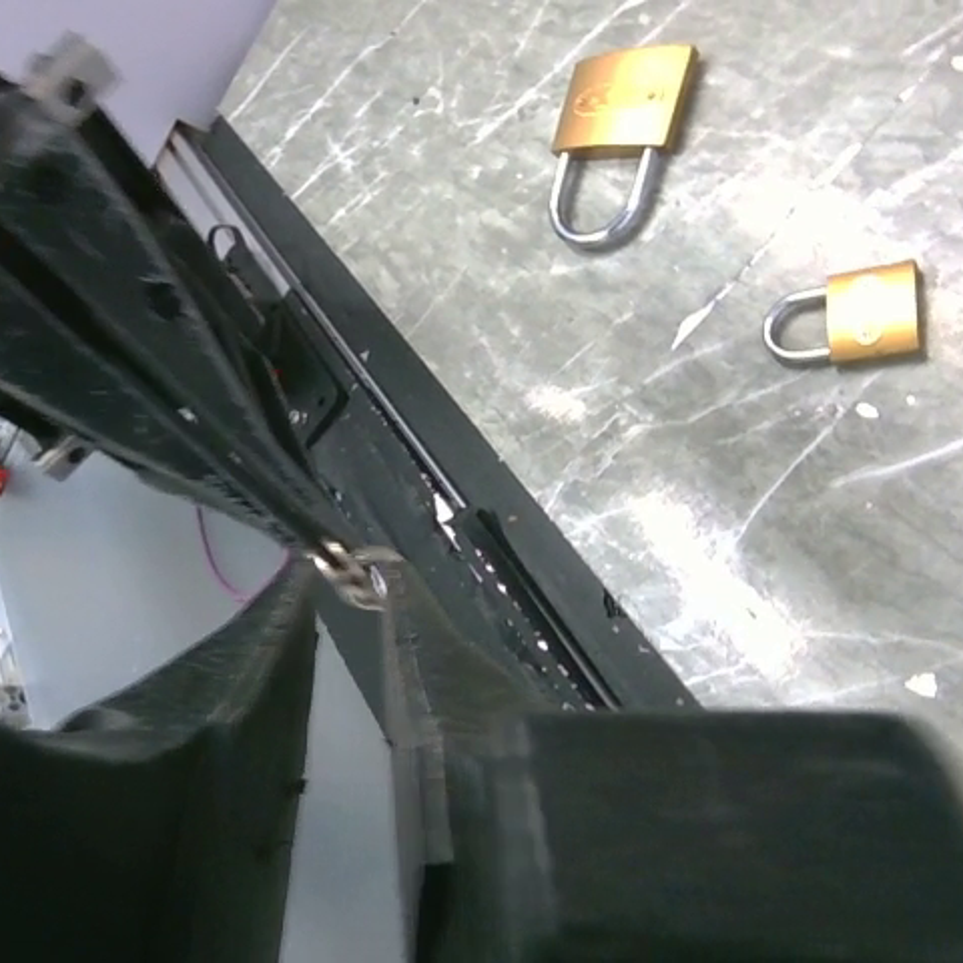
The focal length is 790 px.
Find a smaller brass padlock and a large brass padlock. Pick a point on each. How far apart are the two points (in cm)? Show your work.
Smaller brass padlock: pixel (873, 301), depth ≈ 30.9 cm
Large brass padlock: pixel (624, 101), depth ≈ 39.8 cm
Offset across the image ≈ 14.1 cm
Depth offset = 39.8 − 30.9 = 8.9 cm
Total distance = √(offset across the image² + depth offset²) = √(14.1² + 8.9²) = 16.7 cm
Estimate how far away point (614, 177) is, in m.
0.41
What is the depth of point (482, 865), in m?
0.03
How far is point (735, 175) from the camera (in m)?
0.37
